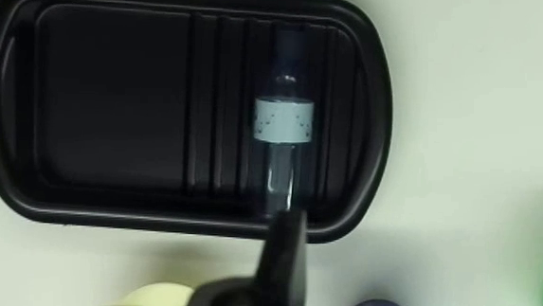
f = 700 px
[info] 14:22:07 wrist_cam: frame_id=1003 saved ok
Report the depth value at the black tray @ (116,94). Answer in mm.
474
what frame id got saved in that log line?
frame 1003
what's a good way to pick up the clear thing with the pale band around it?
grip it gently around its middle so it doesn't get squashed or slip.
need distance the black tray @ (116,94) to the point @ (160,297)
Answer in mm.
138
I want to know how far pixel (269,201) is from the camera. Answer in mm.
446
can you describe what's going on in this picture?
a black tray with rounded corners sits on a pale surface, and a clear bottle-like object with a light band lies inside it. a dark gripper finger reaches in from the bottom edge. there's also something pale yellow partly in view at the bottom and a hint of green at the right.
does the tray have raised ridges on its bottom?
yes, there are ridges running across part of it.
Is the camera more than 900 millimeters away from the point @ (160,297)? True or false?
false
